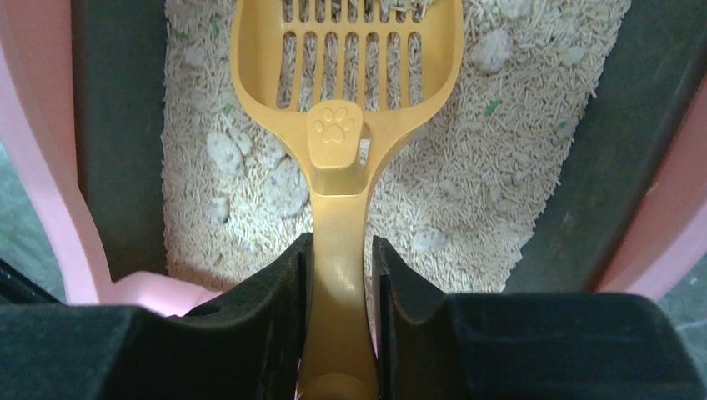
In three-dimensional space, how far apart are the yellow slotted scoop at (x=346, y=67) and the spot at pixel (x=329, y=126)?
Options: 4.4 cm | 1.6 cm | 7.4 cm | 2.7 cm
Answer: 7.4 cm
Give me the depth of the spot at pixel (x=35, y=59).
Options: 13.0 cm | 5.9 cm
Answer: 13.0 cm
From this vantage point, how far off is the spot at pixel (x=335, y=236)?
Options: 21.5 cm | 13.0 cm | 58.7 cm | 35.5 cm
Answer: 13.0 cm
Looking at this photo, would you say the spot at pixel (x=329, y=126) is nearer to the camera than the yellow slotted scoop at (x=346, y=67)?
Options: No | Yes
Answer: Yes
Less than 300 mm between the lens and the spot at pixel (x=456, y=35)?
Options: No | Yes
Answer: Yes
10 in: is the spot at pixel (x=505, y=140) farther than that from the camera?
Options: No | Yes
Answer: No
